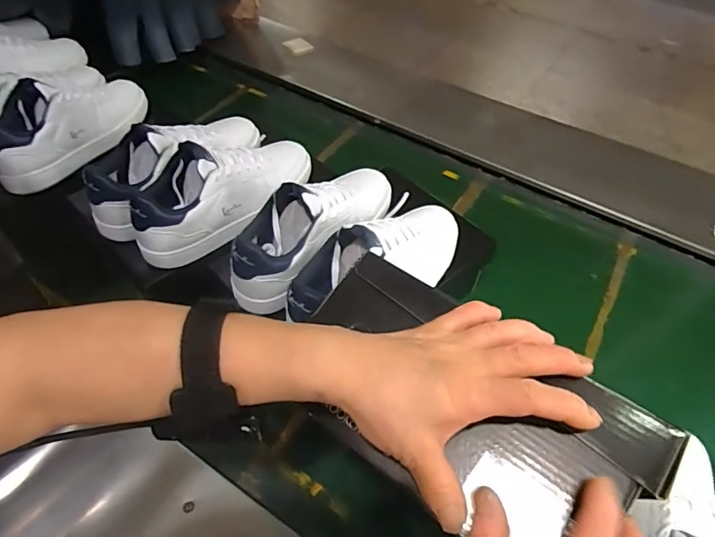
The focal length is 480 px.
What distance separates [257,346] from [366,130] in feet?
2.803

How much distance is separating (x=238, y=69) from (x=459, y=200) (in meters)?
0.655

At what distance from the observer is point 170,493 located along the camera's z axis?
56.4 cm

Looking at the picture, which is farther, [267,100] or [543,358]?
[267,100]

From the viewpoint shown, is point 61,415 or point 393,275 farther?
point 393,275

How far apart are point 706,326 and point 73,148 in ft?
3.343

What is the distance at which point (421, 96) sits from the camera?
3.571ft

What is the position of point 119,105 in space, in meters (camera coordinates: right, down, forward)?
(-0.392, -0.268, 0.790)

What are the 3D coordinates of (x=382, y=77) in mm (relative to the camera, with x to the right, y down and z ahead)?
(58, -448, 1131)

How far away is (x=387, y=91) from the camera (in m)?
1.114

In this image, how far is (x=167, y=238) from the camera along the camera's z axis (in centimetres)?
59.8

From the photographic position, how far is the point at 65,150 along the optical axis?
70.1cm

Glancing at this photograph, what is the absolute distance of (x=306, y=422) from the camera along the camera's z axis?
2.065 ft

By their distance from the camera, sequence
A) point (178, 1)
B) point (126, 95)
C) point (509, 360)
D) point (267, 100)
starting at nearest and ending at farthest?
1. point (509, 360)
2. point (126, 95)
3. point (178, 1)
4. point (267, 100)

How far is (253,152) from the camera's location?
26.85 inches

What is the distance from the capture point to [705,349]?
29.35 inches

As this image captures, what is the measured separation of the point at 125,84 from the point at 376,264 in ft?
2.289

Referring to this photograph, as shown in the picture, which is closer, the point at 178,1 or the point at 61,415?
the point at 61,415

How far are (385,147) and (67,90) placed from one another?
0.569 m

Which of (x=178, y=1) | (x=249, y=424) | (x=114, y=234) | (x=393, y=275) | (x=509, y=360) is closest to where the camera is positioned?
(x=509, y=360)

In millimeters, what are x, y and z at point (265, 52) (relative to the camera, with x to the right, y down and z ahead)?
(-226, -529, 1179)

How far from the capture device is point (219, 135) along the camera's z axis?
2.330 feet

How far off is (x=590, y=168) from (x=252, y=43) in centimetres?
85.4
